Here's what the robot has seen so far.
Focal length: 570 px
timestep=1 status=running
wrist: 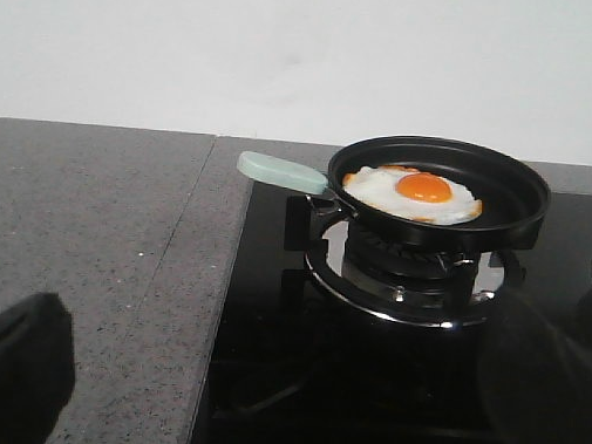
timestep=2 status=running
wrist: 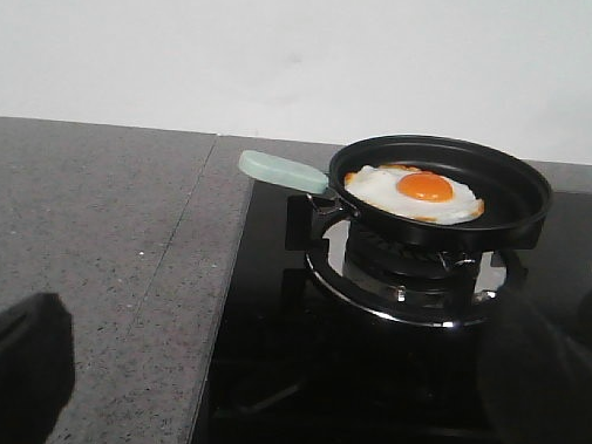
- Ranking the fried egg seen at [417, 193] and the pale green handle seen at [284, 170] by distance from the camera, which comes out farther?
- the fried egg
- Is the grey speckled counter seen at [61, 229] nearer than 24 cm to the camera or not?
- nope
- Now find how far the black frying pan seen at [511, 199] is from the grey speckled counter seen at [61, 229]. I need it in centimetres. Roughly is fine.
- 38 cm
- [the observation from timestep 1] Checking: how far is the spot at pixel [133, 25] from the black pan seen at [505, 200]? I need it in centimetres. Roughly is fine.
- 46 cm
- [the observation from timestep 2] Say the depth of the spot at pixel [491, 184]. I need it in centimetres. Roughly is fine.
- 49 cm
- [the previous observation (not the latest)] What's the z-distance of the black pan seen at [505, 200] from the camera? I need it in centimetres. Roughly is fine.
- 47 cm
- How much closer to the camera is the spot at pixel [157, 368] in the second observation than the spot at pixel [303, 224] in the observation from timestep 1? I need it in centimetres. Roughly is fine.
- 9 cm
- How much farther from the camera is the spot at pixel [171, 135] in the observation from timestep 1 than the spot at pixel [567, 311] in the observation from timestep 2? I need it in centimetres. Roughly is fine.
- 27 cm
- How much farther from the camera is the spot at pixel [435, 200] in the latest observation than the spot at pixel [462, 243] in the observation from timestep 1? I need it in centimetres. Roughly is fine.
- 6 cm
